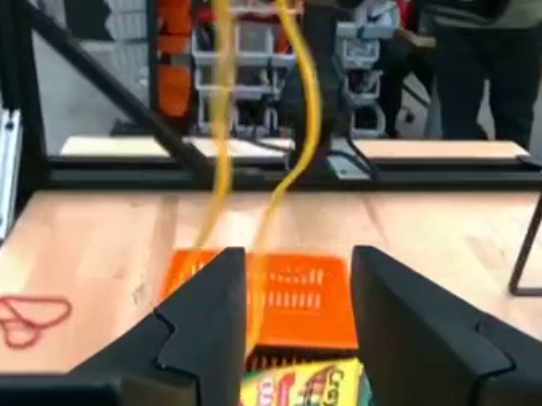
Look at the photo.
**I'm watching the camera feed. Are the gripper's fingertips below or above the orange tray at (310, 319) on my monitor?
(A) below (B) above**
B

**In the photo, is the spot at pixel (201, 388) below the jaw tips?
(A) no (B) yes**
B

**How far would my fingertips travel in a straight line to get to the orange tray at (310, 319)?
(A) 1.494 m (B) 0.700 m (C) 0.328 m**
C

